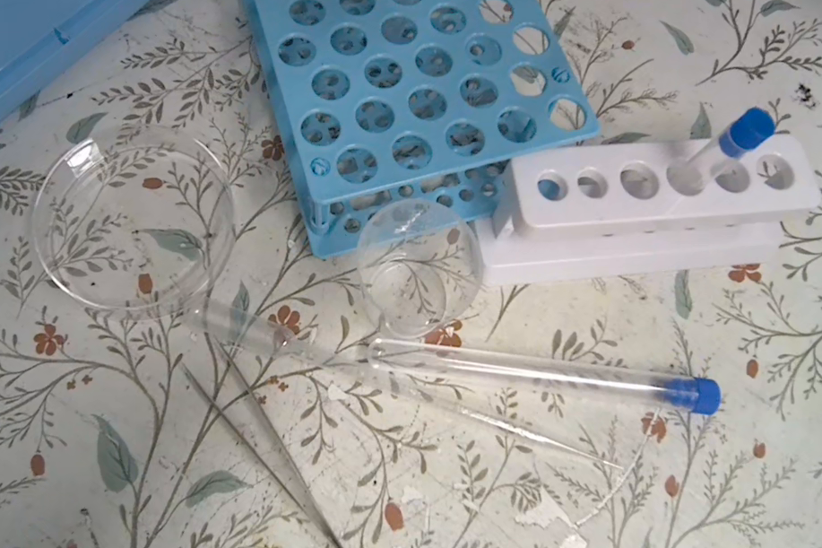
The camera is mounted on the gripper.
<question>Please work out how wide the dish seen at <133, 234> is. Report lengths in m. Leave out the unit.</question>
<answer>0.098</answer>
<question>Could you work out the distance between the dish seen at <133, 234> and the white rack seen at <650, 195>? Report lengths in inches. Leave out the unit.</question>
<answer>9.6</answer>
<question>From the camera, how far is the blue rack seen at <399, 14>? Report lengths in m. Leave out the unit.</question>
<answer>0.276</answer>
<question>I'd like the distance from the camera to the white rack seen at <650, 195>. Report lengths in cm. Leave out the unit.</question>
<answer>27.0</answer>
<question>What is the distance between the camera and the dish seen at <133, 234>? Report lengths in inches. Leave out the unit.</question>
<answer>11.6</answer>
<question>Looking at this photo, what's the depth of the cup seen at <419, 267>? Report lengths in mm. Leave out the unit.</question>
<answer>300</answer>
